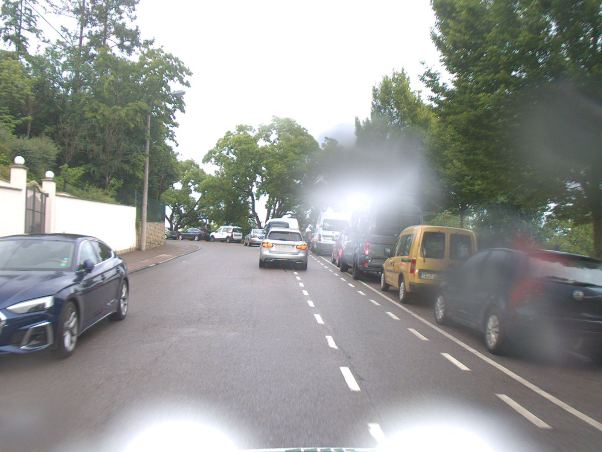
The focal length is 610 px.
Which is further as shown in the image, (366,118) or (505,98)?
(366,118)

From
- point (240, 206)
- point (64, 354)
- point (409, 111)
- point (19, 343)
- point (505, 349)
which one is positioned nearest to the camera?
point (19, 343)

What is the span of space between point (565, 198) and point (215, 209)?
217ft

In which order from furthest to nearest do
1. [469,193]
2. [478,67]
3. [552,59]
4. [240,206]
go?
[240,206], [469,193], [478,67], [552,59]

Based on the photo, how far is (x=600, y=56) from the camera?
362 inches

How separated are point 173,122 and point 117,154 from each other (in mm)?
4747

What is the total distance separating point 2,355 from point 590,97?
28.3ft

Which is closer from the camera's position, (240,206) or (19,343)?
(19,343)

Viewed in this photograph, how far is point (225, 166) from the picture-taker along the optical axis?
71554 millimetres

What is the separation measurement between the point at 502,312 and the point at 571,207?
4986 mm

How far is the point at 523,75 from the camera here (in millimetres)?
9468

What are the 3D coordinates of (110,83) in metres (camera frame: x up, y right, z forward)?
(7.19, -10.14, 32.22)

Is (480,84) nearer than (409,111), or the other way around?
(480,84)

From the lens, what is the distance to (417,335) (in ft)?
30.6

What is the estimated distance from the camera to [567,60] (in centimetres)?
907

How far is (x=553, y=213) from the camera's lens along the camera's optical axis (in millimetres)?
12039

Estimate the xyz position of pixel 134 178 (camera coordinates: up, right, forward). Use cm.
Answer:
(248, -907, 3318)

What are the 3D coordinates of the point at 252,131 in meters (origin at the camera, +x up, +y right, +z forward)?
(10.66, -5.76, 71.69)

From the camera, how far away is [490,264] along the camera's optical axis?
9471 mm

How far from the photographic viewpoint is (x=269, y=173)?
2492 inches

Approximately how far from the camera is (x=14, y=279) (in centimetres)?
655

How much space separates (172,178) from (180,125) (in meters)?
7.50

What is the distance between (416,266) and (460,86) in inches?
167
